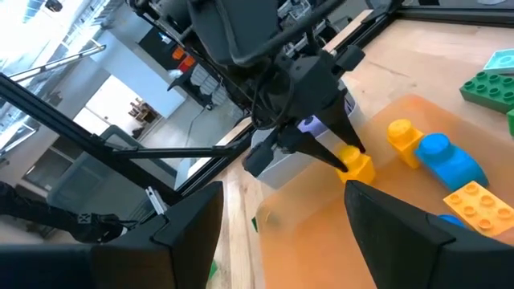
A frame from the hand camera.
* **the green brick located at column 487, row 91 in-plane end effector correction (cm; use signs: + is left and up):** (-24.9, +1.2)
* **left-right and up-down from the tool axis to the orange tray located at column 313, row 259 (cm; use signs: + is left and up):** (-6.1, -19.9)
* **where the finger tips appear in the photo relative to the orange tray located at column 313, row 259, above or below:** above
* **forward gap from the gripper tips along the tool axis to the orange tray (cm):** 16.5
